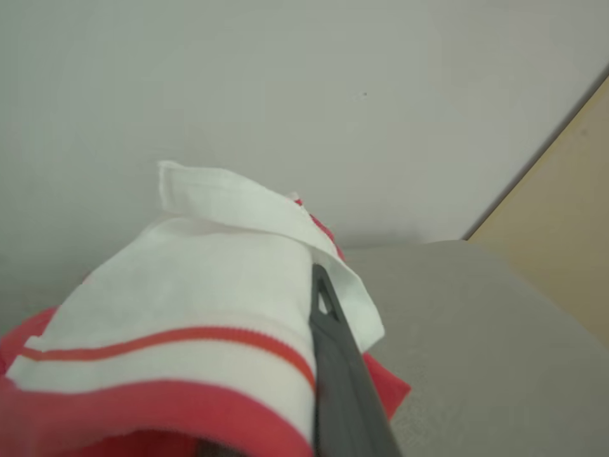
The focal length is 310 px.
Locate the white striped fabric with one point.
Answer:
(205, 305)

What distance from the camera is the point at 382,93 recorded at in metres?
0.384

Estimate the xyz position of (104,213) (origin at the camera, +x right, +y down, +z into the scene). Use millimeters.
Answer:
(-212, -16, 326)

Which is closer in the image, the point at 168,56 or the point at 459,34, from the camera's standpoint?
the point at 168,56

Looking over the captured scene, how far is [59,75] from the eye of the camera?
9.32 inches

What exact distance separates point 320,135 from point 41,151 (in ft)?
0.907

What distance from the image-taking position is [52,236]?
12.42 inches

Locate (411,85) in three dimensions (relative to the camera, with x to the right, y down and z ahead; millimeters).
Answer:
(132, -178, 394)

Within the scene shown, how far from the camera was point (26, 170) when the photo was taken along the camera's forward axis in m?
0.265

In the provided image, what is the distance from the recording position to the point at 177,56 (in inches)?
10.41

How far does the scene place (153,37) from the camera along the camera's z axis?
9.76 inches

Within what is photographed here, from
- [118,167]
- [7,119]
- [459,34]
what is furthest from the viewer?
[459,34]

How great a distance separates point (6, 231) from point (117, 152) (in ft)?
0.455

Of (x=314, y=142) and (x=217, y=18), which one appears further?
(x=314, y=142)

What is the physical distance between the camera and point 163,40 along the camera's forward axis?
0.252 meters

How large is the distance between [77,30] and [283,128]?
195mm

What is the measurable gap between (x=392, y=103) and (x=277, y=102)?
158mm

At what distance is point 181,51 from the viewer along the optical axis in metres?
0.264
